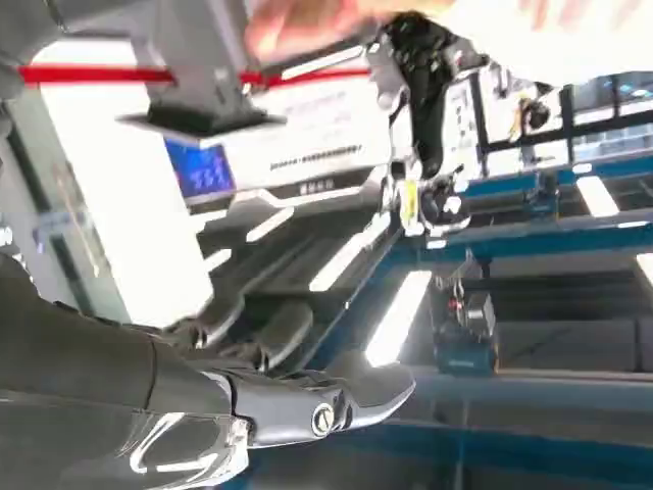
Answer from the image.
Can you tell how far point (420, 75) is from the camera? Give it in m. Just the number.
1.859
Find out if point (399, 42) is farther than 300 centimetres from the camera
No.
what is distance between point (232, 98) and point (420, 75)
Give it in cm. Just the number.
89.2
